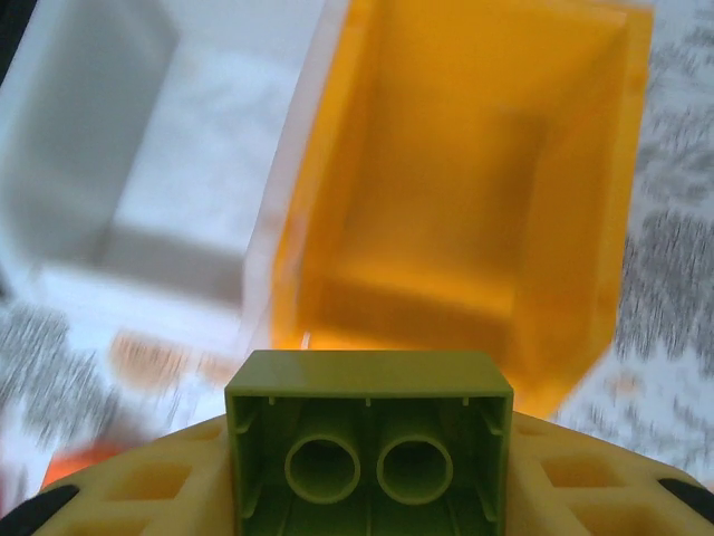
<question>Ranking the spot at (169, 474) and the spot at (317, 162) by distance from the camera, which comes out farther?</question>
<answer>spot at (317, 162)</answer>
<question>What distance is the spot at (597, 451) from the camera at, in inches? Number only.</question>
<answer>2.8</answer>
<question>distance from the spot at (317, 162) to the spot at (642, 69), in inches? Number only.</question>
<answer>5.2</answer>
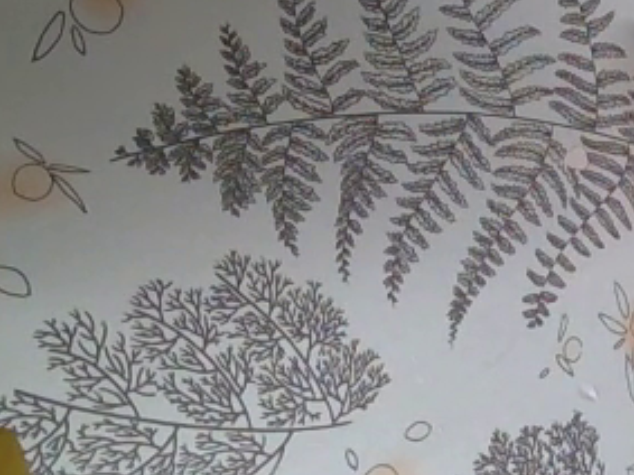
<question>What distance is the spot at (265, 397) from the camera at, in inches? Number only.</question>
<answer>7.2</answer>
<question>distance from the spot at (462, 285) to the spot at (66, 113), in inches? Number only.</question>
<answer>3.6</answer>
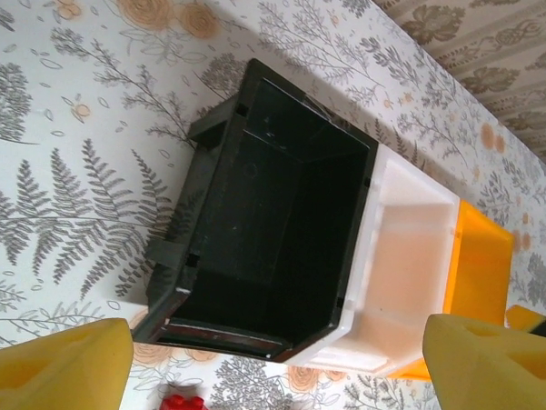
<question>What distance is the spot at (18, 279) from the camera at, in inches? Number only.</question>
<answer>8.1</answer>
<question>distance from the spot at (359, 252) to the spot at (254, 64), in inches? Number only.</question>
<answer>5.7</answer>
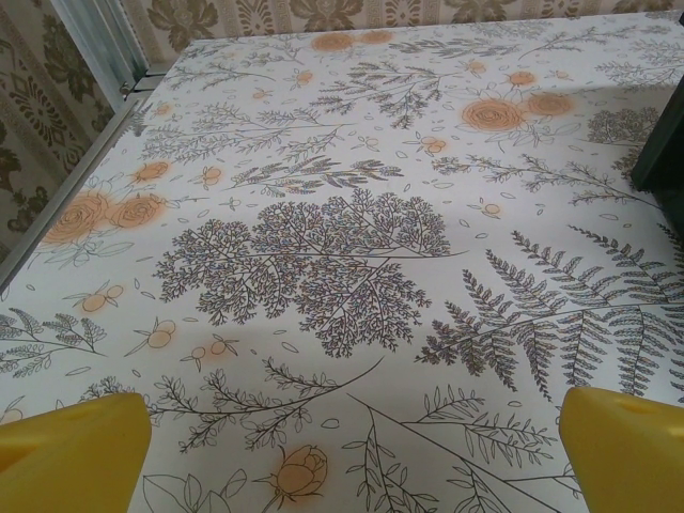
<question>What distance is the spot at (544, 254) from the camera at, in inches? Number only.</question>
<answer>8.1</answer>
<question>distance from the spot at (385, 98) to the spot at (448, 87), in inches? Number only.</question>
<answer>1.9</answer>
